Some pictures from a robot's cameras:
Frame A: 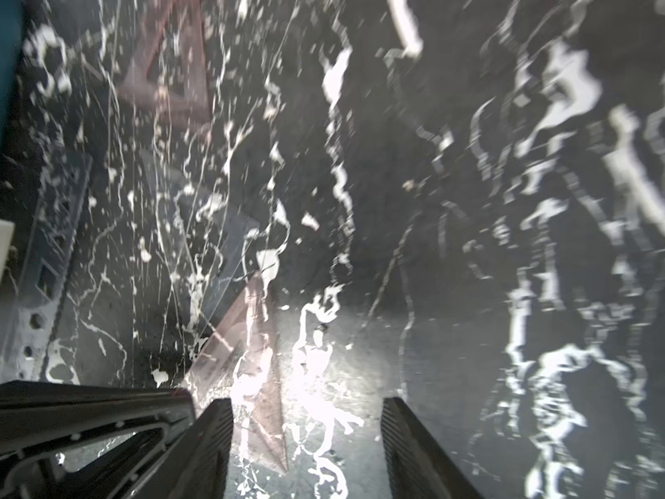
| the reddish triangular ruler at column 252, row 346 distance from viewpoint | 0.171 m. |
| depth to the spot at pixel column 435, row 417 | 0.171 m. |
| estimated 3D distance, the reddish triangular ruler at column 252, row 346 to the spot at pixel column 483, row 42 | 0.212 m. |
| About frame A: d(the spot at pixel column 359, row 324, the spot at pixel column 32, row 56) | 0.270 m. |
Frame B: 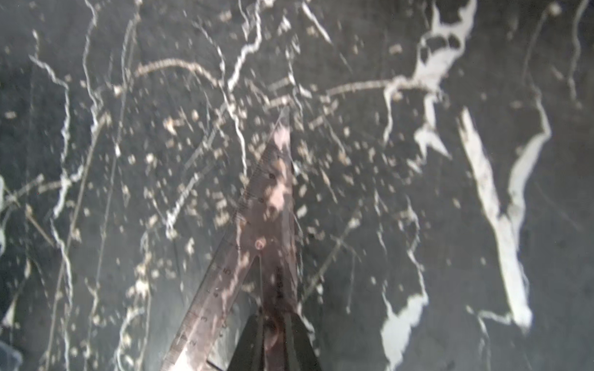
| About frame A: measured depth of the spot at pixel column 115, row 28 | 0.168 m. |
